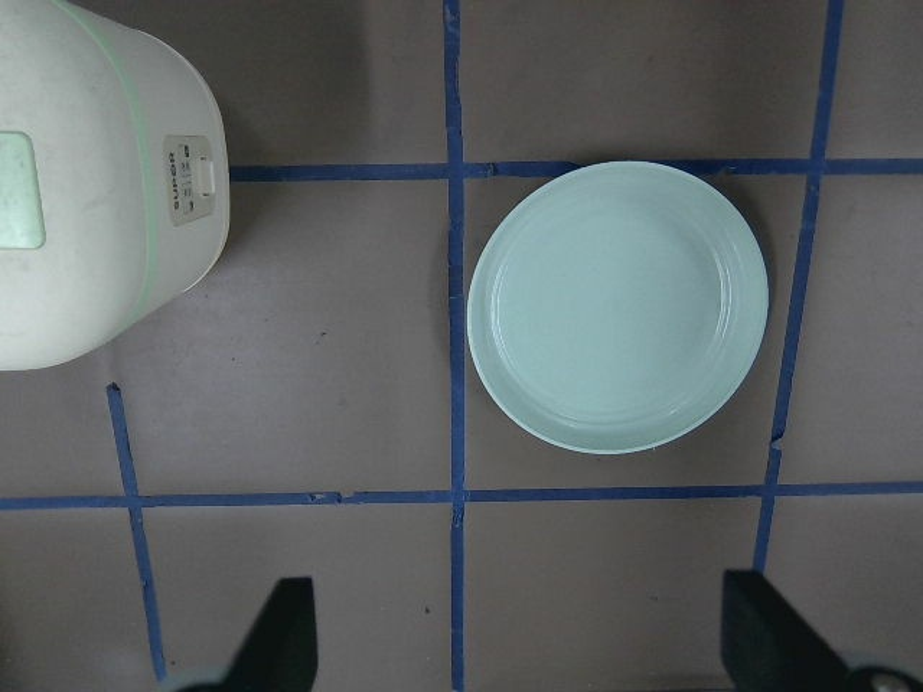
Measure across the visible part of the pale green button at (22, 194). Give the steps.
True size ≈ 4.5 cm
Edges: (22, 133), (22, 248)
Size in the image = 248 − 133 = 115 px
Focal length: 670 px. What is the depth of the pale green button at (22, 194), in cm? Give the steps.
Depth = focal length × true size / size in the image = 670 × 4.5 / 115 = 26.2 cm
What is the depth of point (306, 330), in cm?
46.8
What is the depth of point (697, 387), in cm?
47.2
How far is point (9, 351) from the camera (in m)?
0.282
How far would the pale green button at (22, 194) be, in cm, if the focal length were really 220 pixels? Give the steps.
Depth = focal length × true size / size in the image = 220 × 4.5 / 115 = 8.6 cm
